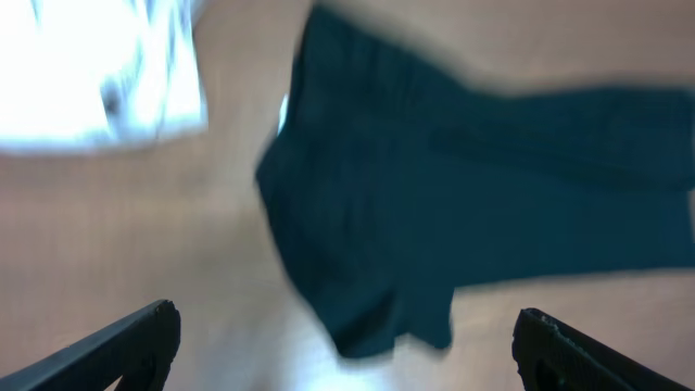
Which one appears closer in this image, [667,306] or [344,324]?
[344,324]

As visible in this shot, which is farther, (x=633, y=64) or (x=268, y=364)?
(x=633, y=64)

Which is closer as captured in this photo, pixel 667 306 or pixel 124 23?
pixel 124 23

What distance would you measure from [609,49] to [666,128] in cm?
14.7

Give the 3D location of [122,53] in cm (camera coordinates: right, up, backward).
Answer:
(-26.0, 16.4, -40.0)

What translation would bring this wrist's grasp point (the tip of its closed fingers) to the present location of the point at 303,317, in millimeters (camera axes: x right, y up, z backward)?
(-56, -119, -349)

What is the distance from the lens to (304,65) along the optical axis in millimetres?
461

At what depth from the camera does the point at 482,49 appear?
49.5 centimetres

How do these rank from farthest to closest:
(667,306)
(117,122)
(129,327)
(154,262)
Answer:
(667,306) > (154,262) > (117,122) > (129,327)

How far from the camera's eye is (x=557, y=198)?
0.495 m

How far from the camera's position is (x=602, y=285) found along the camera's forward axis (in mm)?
499

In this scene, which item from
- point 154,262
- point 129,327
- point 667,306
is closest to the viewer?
point 129,327

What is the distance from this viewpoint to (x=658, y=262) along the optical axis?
20.14 inches

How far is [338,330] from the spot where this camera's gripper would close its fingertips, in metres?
0.379

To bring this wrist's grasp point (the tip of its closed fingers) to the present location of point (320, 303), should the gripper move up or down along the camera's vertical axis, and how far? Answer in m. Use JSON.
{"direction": "down", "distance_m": 0.102}

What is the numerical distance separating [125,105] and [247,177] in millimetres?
157

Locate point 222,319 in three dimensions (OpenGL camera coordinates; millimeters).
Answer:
(-156, -152, -432)

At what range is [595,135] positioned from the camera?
1.669 feet

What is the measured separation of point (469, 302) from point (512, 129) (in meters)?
0.246

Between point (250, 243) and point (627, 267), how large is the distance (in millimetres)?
532

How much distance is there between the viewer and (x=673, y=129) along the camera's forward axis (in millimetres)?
526

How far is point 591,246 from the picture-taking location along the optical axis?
49.9 centimetres

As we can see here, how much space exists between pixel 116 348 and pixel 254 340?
401 mm

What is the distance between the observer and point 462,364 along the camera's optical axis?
0.468m

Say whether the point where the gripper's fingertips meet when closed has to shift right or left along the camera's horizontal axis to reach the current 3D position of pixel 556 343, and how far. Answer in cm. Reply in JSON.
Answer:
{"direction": "right", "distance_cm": 4.7}

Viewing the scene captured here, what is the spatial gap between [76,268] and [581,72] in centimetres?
72.4

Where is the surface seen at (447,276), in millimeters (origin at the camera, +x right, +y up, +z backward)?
(132, -106, -469)
